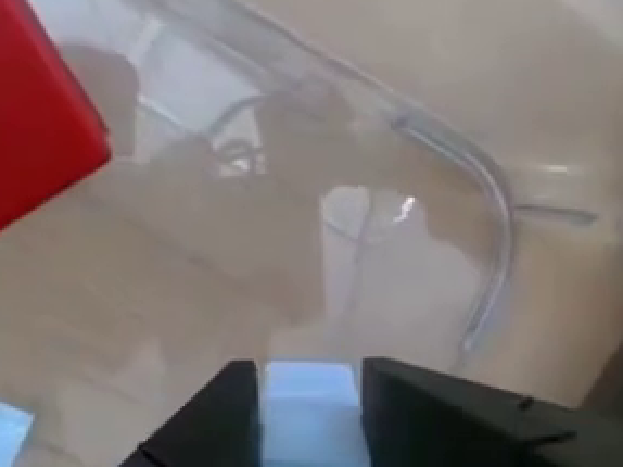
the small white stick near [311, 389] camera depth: 11.3 cm
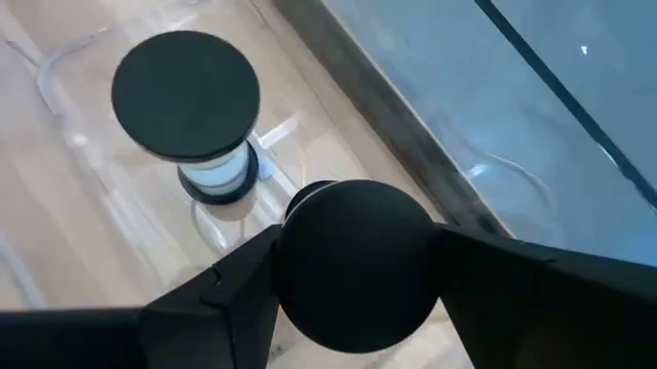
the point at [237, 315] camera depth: 6.3 cm
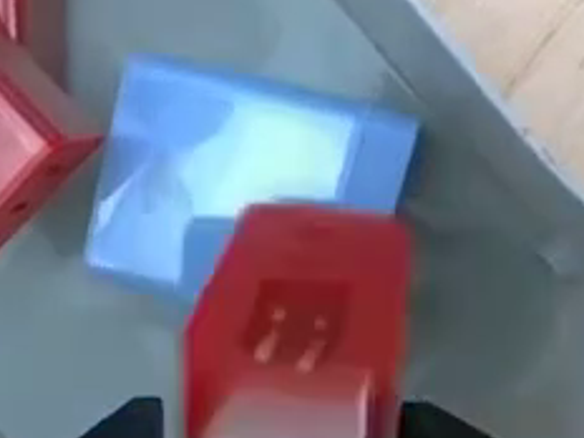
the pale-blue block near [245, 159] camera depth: 15.0 cm
